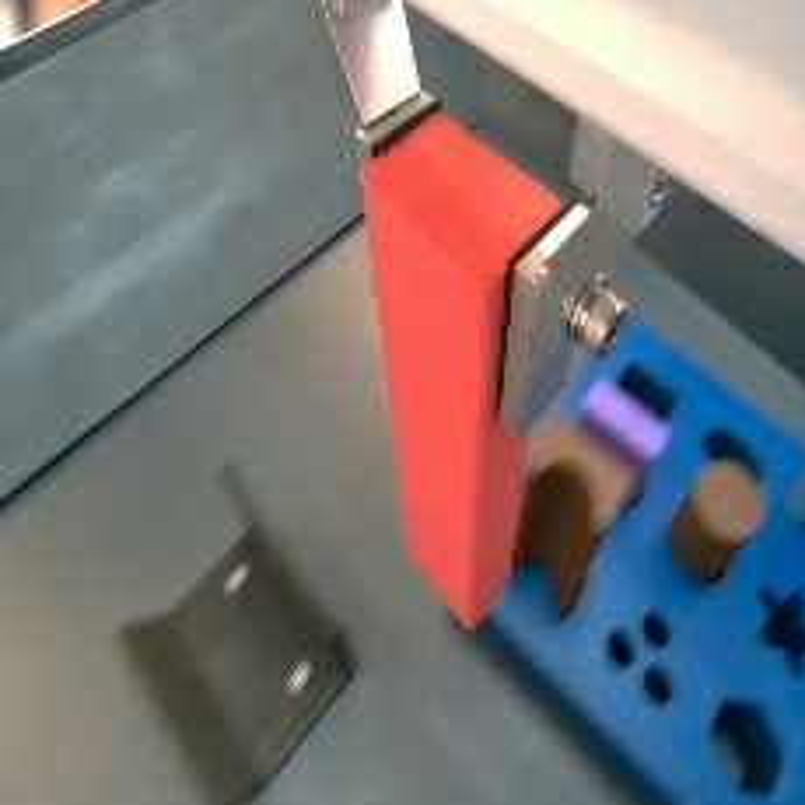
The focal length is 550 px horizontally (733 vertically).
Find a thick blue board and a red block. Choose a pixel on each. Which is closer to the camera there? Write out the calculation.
Thick blue board: pixel (670, 705), depth ≈ 33.0 cm
Red block: pixel (446, 215), depth ≈ 11.6 cm
Compare the depths: 11.6 < 33.0
Closer to the camera: red block
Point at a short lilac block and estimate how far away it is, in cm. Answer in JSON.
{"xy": [610, 414], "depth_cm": 35.4}
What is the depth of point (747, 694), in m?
0.33
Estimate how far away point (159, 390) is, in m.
0.48
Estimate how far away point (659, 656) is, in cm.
34.2
